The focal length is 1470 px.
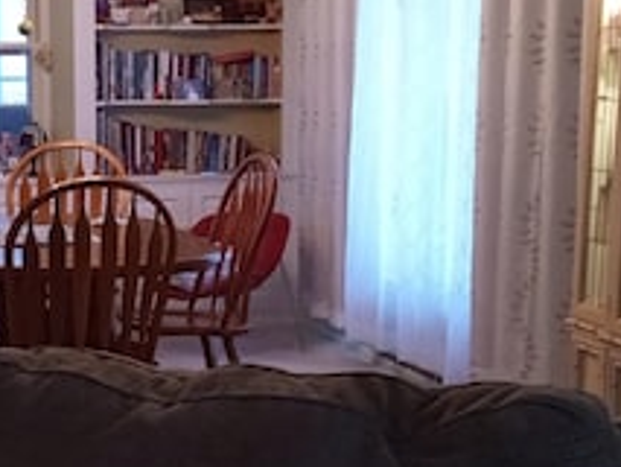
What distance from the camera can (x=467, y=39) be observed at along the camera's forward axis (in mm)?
5317

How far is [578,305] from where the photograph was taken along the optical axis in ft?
12.9

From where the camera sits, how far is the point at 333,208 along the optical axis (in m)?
6.55

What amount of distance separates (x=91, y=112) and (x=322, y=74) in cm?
107

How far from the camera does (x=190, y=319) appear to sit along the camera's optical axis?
5.06m

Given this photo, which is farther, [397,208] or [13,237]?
[397,208]

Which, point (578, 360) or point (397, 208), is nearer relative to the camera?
point (578, 360)

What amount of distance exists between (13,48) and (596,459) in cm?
532

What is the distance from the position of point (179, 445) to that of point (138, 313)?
218 cm

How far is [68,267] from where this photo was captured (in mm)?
4049

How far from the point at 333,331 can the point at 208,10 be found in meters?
1.64

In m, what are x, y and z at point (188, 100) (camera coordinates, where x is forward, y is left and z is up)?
(6.97, 0.58, 0.63)

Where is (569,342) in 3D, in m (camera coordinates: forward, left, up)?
(4.22, -0.72, -0.31)

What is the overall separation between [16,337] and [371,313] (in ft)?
7.68

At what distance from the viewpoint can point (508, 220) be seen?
4940mm

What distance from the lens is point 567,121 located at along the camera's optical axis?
4630 mm

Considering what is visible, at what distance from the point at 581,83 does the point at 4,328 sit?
5.75 ft

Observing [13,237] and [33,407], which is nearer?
[33,407]

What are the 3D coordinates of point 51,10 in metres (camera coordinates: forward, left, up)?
(6.91, 1.23, 1.05)

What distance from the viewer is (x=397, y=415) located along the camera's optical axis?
214 centimetres

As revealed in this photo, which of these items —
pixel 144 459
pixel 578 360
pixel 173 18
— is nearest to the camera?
pixel 144 459

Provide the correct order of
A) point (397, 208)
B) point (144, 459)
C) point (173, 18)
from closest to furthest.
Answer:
point (144, 459), point (397, 208), point (173, 18)

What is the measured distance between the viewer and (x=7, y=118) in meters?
6.95
